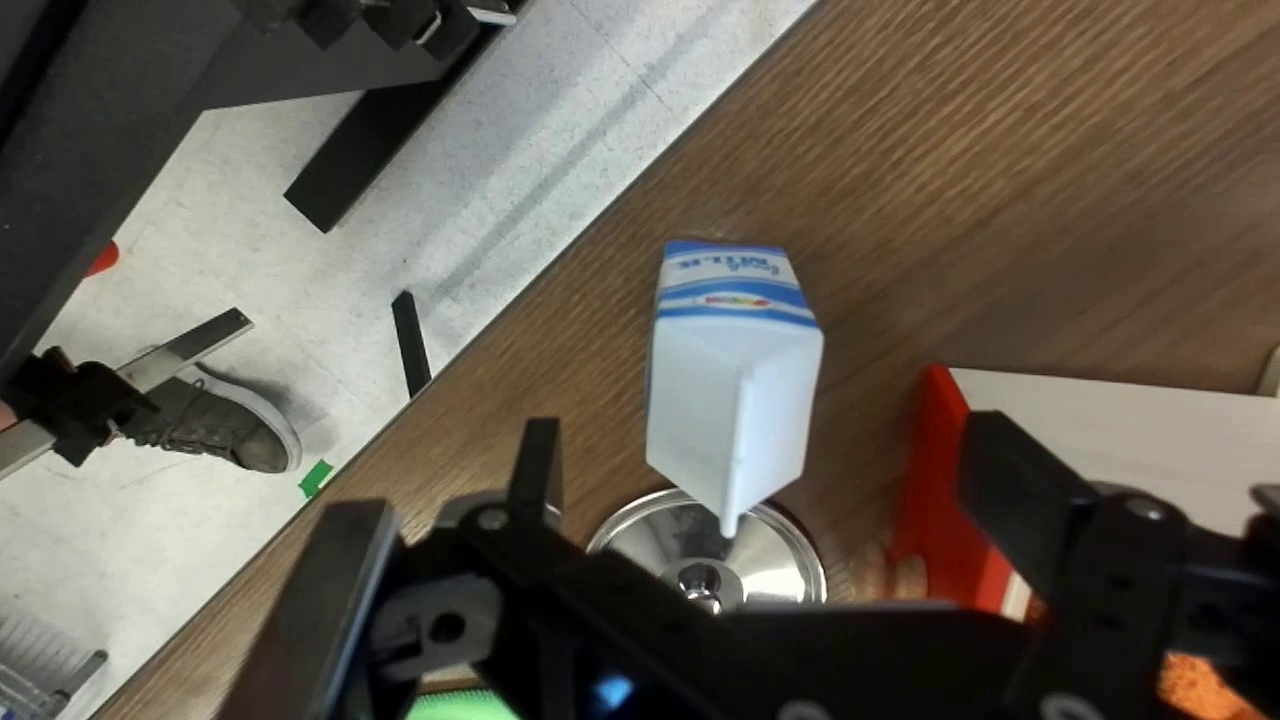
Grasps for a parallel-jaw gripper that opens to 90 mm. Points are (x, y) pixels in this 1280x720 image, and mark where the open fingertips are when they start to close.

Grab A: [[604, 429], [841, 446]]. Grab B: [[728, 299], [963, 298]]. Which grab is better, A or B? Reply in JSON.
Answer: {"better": "A", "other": "finger_hits_object"}

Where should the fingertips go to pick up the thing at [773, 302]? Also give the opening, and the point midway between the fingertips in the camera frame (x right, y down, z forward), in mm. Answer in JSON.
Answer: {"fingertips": [[609, 377], [849, 396]], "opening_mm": 64, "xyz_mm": [23, 6, 196]}

